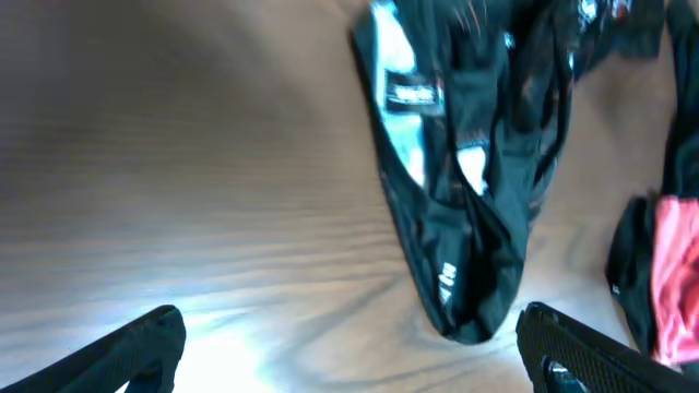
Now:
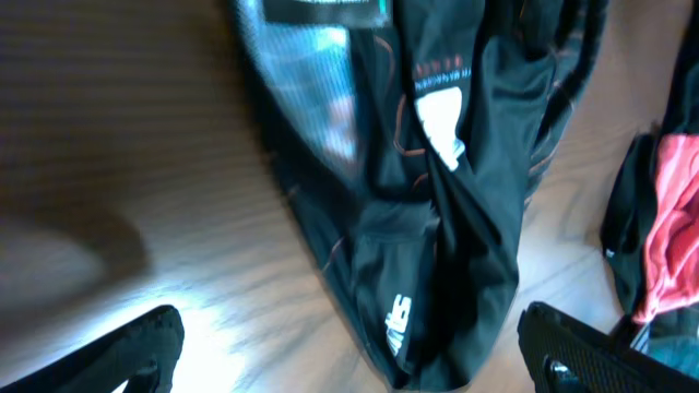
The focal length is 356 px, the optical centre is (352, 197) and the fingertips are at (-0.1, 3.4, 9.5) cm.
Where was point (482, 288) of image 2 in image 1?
[499, 268]
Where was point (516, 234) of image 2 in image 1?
[522, 240]
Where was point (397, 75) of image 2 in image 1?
[446, 140]
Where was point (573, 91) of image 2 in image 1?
[558, 155]
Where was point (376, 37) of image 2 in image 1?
[436, 120]
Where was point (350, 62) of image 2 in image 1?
[422, 133]
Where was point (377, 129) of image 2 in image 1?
[436, 168]
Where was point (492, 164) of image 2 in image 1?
[502, 195]
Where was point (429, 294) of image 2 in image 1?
[465, 276]
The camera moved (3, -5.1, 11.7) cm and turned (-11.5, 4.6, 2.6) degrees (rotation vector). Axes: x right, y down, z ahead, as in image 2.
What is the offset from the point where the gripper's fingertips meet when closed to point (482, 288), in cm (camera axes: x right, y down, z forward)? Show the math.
Same point in image 1: (499, 268)
Lens distortion: small
With the camera's turn undone = (499, 268) rotated by (11.5, -4.6, -2.6) degrees = (466, 189)
Shift in y = 189 - 288 = -99 px
Pixels from centre = 189 - 197 = -8 px
Depth = (focal length × move down - pixels from centre × move ahead) / shift = (356 × (-5.1) - (-8) × 11.7) / (-99) = (-1815.6 - (-93.6)) / (-99) = -1722 / (-99) = 17.4 cm
Right of the camera = (x - centre x) × depth / focal length = (482 - 352) × 17.4 / 356 = 6.4 cm
Down from the camera = (y - centre y) × depth / focal length = (288 - 197) × 17.4 / 356 = 4.4 cm
From the fingertips = (right, down, depth) - fingertips = (6.4, 4.4, 17.4) - (-0.1, 3.4, 9.5) = (6.5, 1.0, 7.9) cm
If I closed now, would that point be between the fingertips? no
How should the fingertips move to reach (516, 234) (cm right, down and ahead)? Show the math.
Same point in image 1: (522, 240)
Lens distortion: small
With the camera's turn undone = (522, 240) rotated by (11.5, -4.6, -2.6) degrees = (488, 161)
Shift in y = 161 - 234 = -73 px
Pixels from centre = 161 - 197 = -36 px
Depth = (focal length × move down - pixels from centre × move ahead) / shift = (356 × (-5.1) - (-36) × 11.7) / (-73) = (-1815.6 - (-421.2)) / (-73) = -1394.4 / (-73) = 19.1 cm
Right of the camera = (x - centre x) × depth / focal length = (516 - 352) × 19.1 / 356 = 8.8 cm
Down from the camera = (y - centre y) × depth / focal length = (234 - 197) × 19.1 / 356 = 2.0 cm
From the fingertips = (right, down, depth) - fingertips = (8.8, 2.0, 19.1) - (-0.1, 3.4, 9.5) = (8.9, -1.4, 9.6) cm
If I closed now, would that point be between the fingertips? no
